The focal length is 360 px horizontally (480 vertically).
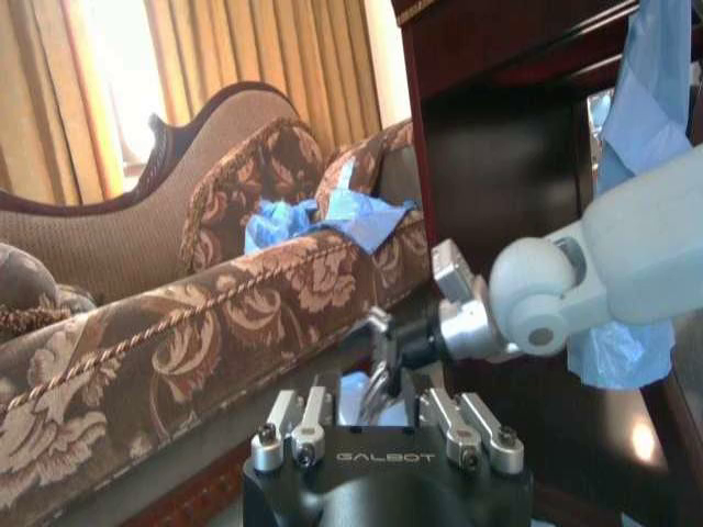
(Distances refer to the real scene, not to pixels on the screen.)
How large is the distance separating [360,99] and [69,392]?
306.9 cm

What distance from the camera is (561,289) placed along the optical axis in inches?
13.35

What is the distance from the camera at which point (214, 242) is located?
1.34 metres

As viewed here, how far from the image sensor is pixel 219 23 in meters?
2.42

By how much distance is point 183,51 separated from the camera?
224.7cm

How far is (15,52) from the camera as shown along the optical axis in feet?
5.55

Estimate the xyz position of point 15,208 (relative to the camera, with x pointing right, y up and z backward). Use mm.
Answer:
(-1194, 154, -1238)

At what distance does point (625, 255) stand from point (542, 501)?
50.1 centimetres

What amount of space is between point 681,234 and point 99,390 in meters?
0.79

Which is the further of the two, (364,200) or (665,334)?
(364,200)

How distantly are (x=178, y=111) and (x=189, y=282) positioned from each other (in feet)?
5.83

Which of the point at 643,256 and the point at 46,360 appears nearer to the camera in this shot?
the point at 643,256

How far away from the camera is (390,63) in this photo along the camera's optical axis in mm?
2648

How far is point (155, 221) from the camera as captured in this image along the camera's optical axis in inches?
58.96

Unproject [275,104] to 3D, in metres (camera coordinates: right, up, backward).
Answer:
(-0.464, 0.688, -2.013)

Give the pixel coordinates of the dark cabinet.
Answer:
(505, 142)

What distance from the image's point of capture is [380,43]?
2.68 m

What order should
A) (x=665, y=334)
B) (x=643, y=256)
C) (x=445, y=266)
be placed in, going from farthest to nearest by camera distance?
(x=665, y=334) > (x=445, y=266) > (x=643, y=256)
